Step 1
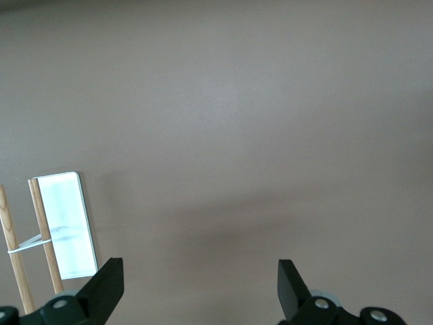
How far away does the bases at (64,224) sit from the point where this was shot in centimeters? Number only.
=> 58.7
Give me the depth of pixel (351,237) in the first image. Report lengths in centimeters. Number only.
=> 57.0
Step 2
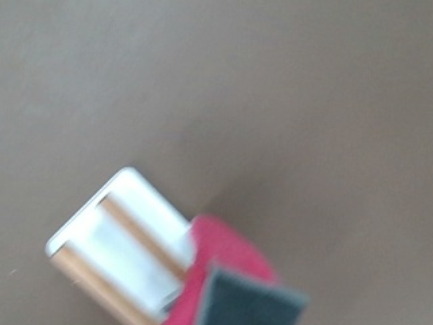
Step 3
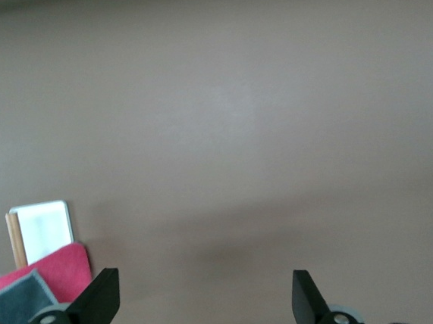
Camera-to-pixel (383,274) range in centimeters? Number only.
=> 52.8
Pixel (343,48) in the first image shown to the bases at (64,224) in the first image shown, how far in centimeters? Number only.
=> 71.0
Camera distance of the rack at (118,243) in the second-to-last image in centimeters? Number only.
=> 47.6
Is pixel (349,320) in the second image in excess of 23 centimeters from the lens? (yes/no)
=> yes
